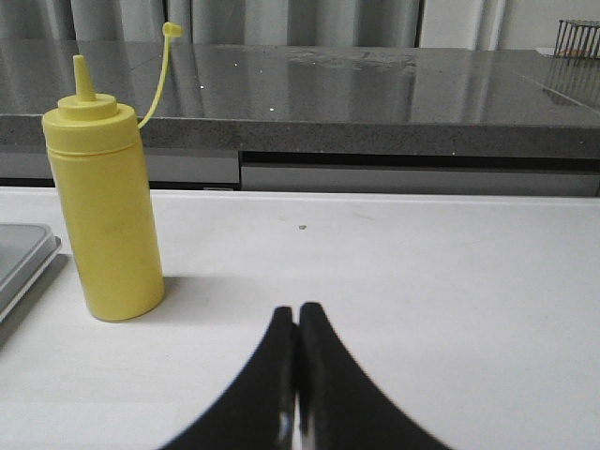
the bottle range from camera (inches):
12.3
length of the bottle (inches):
7.9
